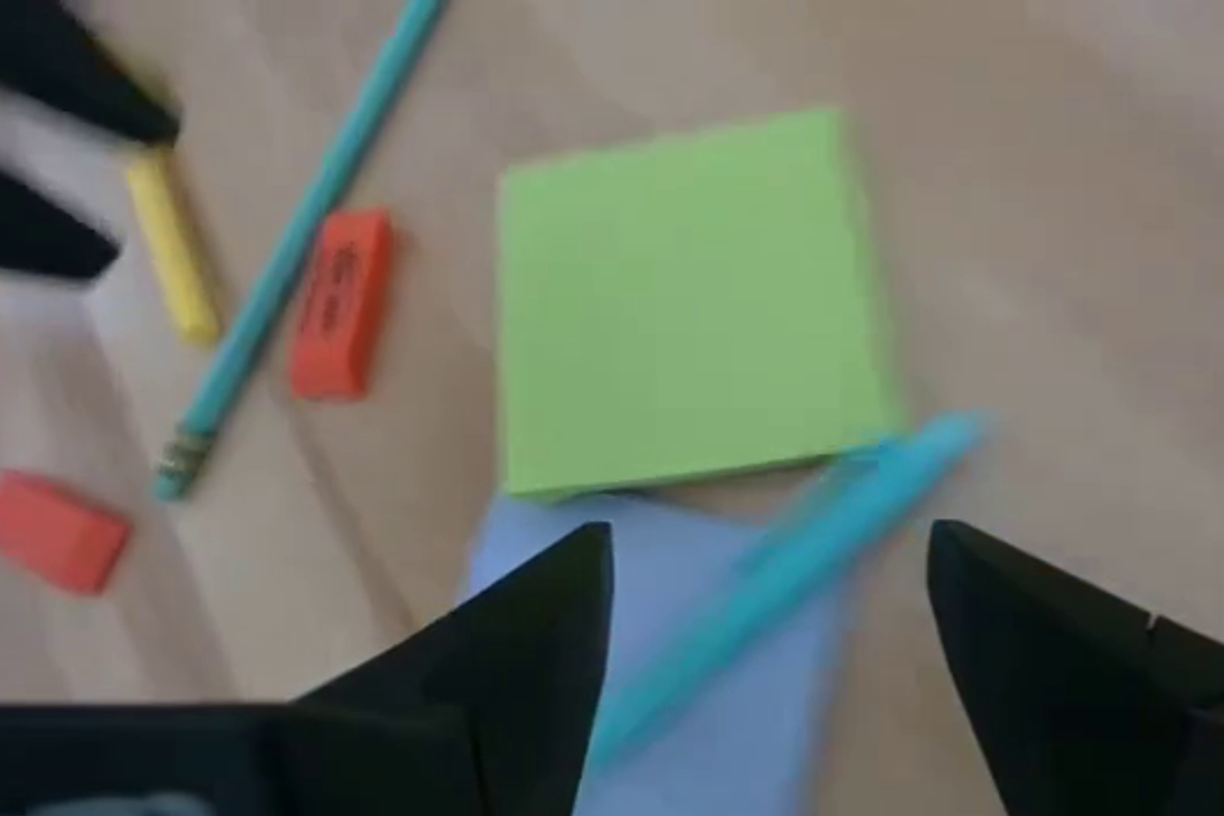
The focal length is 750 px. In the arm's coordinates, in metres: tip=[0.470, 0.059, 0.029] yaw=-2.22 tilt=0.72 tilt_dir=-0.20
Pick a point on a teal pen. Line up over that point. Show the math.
Teal pen: pixel (814, 548)
Spot straight below the gripper: (812, 566)
Offset right in the image ≈ 0.000 m
Offset up in the image ≈ 0.003 m
Image right, in the arm's axes = (cos(yaw), sin(yaw)) = (cos(-2.22), sin(-2.22)) = (-0.605, -0.797)
Image up, in the arm's axes = (-sin(yaw), cos(yaw)) = (0.797, -0.605)
Move = offset right · image right + offset up · image up = 0.000 · (-0.605, -0.797) + 0.003 · (0.797, -0.605) = (0.002, -0.002) m
New position = tip + move = (0.470, 0.059) + (0.002, -0.002) = (0.472, 0.057) m
Distance to move = √(0.002² + (-0.002)²) = 0.003 m
Lined up before the move (within 0.02 m)? 0.003 < 0.02, so yes
